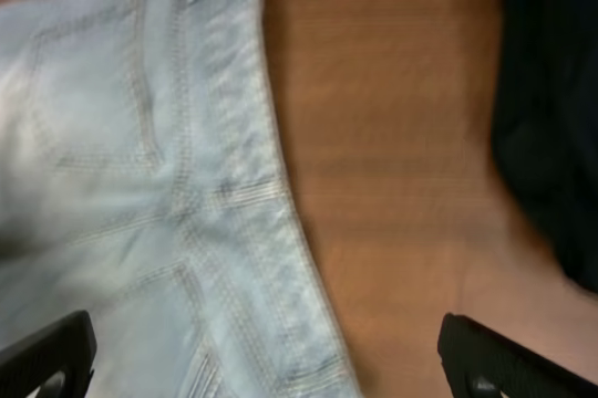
> Looking at the picture, would you say the black garment at (562, 121) is left or right of the jeans at (109, 210)?
A) right
B) left
A
> Compared to the jeans at (109, 210), which way vertically is the black garment at (562, 121) in the image, down or up?
A) up
B) down
A
> Determine whether a 0.071 m forward translation of the gripper moves the fingertips beyond the point level with the black garment at (562, 121).
A) No
B) Yes
A
> do the fingertips undershoot the jeans at (109, 210) when the gripper goes 0.093 m forward?
A) Yes
B) No
A
